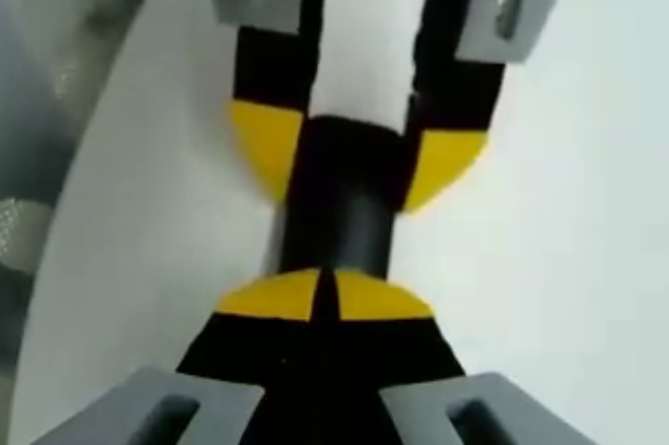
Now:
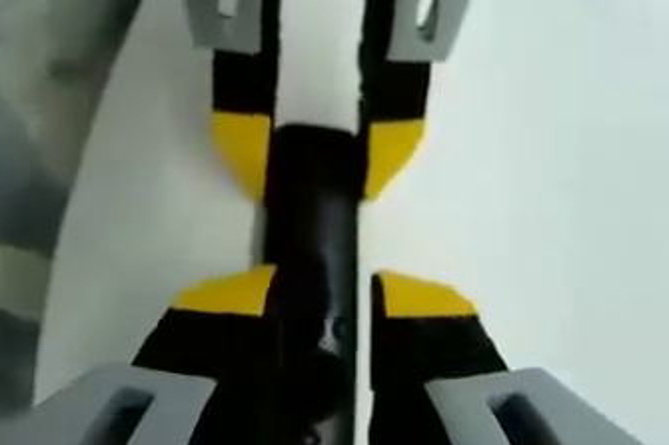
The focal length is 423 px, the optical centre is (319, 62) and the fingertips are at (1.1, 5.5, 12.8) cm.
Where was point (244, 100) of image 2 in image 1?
[273, 92]
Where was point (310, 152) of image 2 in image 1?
[344, 149]
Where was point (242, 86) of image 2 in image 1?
[272, 75]
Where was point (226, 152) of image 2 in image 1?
[243, 155]
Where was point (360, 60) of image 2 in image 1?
[416, 52]
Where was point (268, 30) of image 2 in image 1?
[310, 8]
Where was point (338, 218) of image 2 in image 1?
[370, 227]
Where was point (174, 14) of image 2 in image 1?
out of view
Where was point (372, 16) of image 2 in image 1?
[435, 4]
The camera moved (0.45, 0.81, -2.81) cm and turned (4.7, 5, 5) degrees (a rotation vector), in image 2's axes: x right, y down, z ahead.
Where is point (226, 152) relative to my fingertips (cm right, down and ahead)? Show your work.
Same point in image 1: (243, 155)
Lens distortion: small
With the camera's turn undone = (243, 155) rotated by (-4.7, -5, -5) degrees = (212, 203)
Parallax in y = 203 - 152 = 51 px
Pixels from centre = 203 - 62 = 141 px
Depth = (focal length * move down - pixels from centre * move ahead) / parallax = (423 * 0.81 - 141 * (-2.81)) / 51 = (342.63 - (-396.21)) / 51 = 738.84 / 51 = 14.5 cm
Right of the camera ≈ -3.3 cm
Down from the camera ≈ 3.2 cm
Offset = (right, down, depth) - fingertips = (-3.3, 3.2, 14.5) - (1.1, 5.5, 12.8) = (-4.4, -2.3, 1.7) cm
Between the fingers? no
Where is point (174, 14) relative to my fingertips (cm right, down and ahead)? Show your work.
Same point in image 1: out of view, so can't triangulate
Estimated depth ≈ 22.0 cm
Right of the camera ≈ -7.9 cm
Down from the camera ≈ -2.6 cm
Offset = (right, down, depth) - fingertips = (-7.9, -2.6, 22.0) - (1.1, 5.5, 12.8) = (-9.0, -8.1, 9.2) cm
Between the fingers? no
